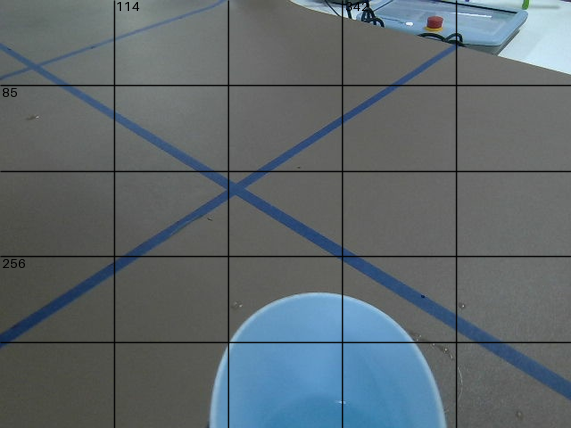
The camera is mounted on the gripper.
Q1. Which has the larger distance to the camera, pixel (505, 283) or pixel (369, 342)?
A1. Pixel (505, 283).

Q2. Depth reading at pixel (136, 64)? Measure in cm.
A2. 53.9 centimeters.

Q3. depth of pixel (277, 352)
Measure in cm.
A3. 17.8 centimeters.

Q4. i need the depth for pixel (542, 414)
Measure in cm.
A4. 20.9 centimeters.

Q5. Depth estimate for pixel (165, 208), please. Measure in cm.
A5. 33.3 centimeters.

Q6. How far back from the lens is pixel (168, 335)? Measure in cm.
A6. 24.8 centimeters.

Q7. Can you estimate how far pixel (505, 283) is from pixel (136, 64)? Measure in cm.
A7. 49.5 centimeters.

